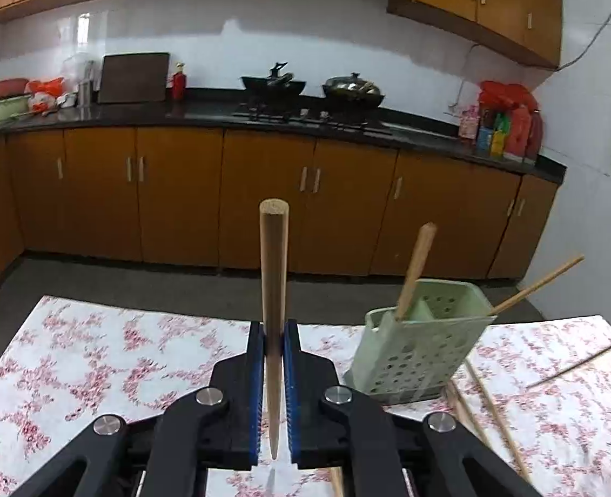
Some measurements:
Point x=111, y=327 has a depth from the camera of 38 cm.
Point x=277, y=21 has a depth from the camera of 151 cm.
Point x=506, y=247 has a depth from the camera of 173 cm.
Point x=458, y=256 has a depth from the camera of 170 cm.
